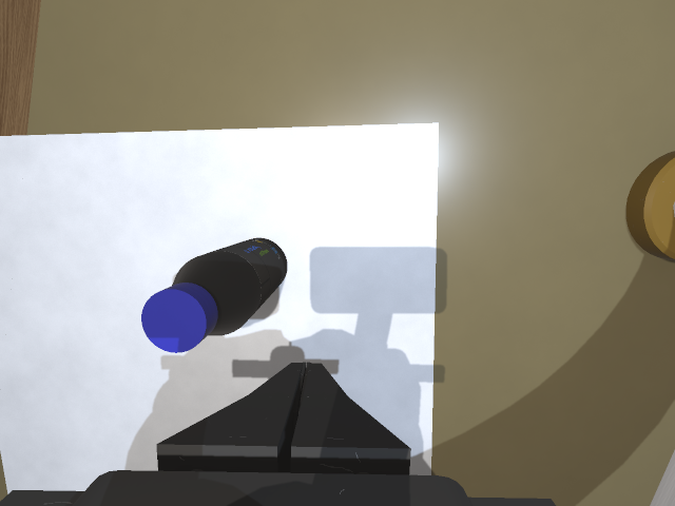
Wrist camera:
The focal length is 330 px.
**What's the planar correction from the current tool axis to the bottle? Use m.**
Move 0.049 m to the left and 0.022 m up to align with the bottle.

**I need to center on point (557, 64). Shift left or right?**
My answer: right.

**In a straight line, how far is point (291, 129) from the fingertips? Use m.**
The gap is 0.209 m.

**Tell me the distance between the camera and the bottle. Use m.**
It's 0.167 m away.

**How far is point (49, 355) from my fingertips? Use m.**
I estimate 0.318 m.

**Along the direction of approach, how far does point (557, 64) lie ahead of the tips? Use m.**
Around 0.156 m forward.

